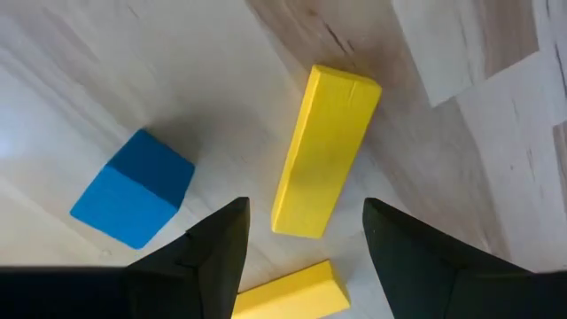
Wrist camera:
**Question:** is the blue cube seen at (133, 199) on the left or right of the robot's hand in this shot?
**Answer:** Left

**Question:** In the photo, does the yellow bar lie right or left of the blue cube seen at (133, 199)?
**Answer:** Right

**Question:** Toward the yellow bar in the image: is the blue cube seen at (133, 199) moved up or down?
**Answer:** Up

